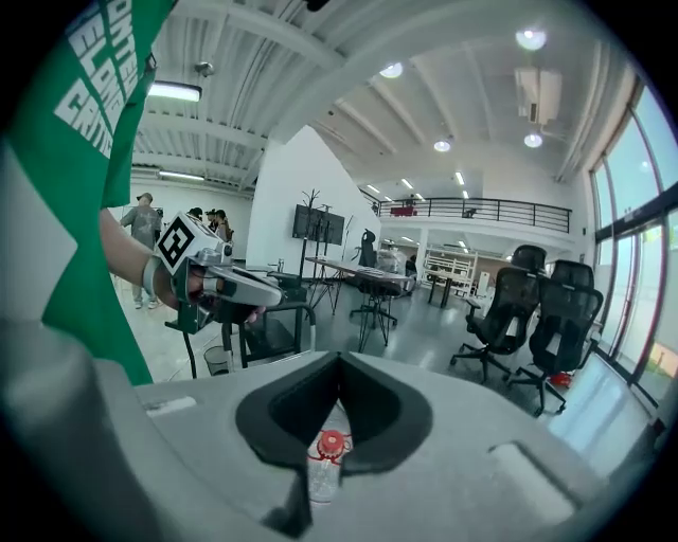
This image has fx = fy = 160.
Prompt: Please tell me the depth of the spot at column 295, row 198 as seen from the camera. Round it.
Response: 3.0 metres

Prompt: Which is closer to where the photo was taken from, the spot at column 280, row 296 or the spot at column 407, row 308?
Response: the spot at column 280, row 296

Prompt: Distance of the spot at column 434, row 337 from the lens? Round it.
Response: 1.8 metres

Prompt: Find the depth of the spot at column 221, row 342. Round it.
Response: 1.4 metres

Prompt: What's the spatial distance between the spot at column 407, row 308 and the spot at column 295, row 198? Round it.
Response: 3.1 metres

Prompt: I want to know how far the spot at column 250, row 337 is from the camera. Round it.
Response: 1.2 metres

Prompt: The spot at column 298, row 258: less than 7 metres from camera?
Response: yes

